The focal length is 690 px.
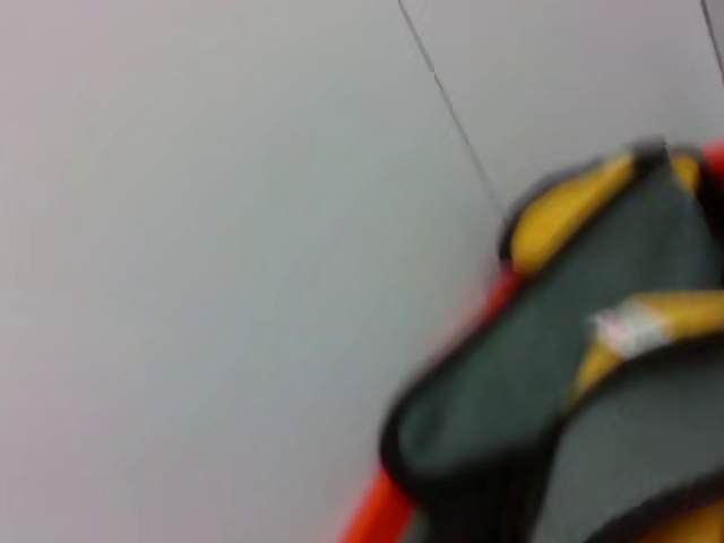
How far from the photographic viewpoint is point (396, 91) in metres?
0.320

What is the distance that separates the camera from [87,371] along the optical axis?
223 mm

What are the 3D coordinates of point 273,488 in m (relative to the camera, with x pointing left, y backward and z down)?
(0.031, -0.267, 0.082)

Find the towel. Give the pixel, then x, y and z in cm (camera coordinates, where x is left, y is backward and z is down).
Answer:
(532, 420), at (-7.5, -29.3, 6.2)

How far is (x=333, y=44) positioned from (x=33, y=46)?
0.397 ft

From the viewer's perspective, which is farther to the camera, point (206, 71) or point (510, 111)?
point (510, 111)

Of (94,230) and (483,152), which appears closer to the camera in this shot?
(94,230)

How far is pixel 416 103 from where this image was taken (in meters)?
0.329

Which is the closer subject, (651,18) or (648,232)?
(648,232)

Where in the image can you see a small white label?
(634, 328)

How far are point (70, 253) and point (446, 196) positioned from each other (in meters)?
0.186

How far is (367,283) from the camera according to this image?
304 millimetres

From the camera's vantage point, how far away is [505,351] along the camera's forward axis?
30.7 centimetres

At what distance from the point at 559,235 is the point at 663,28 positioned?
0.321 metres

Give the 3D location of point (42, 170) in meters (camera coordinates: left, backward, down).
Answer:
(0.097, -0.217, -0.033)

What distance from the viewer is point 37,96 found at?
0.217 m

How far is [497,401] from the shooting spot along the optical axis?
11.81 inches

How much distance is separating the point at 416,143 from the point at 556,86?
5.55 inches

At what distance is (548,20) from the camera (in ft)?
1.362
